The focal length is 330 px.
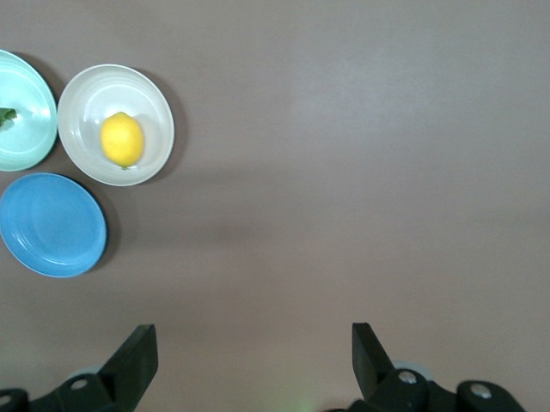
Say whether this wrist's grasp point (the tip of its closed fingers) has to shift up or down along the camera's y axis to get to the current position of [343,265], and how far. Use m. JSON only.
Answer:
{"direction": "down", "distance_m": 0.044}

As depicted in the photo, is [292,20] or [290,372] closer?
[292,20]

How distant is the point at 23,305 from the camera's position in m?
0.65

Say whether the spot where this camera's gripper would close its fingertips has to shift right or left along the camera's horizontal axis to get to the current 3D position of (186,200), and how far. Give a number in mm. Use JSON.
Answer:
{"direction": "left", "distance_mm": 150}

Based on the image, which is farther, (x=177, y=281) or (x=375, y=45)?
(x=177, y=281)

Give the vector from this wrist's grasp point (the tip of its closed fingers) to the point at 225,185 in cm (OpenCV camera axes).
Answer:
(-7.9, -9.7, 41.5)

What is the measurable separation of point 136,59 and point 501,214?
0.67 meters

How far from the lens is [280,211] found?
0.58 m

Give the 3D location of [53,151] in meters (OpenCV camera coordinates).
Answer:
(-0.400, -0.100, 0.590)

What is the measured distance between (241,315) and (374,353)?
1.749 feet

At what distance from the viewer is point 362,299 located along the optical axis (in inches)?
23.62

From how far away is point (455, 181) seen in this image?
0.55 metres

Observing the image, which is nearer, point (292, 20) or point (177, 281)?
point (292, 20)

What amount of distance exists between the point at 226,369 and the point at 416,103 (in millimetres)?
594

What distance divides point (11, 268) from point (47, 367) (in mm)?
219

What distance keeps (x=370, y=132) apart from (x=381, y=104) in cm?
4.8

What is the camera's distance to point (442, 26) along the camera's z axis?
0.51 m

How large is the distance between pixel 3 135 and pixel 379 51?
658 mm

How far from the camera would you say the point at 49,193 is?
23.22 inches

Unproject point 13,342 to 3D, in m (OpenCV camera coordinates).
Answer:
(-0.533, 0.273, 0.667)

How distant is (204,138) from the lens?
566 mm

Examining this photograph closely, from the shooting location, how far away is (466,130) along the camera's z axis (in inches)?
21.10

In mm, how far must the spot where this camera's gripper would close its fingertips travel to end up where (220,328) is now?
505

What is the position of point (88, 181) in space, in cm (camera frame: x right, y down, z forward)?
(-33.9, -4.7, 59.3)

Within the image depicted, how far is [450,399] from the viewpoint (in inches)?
3.95
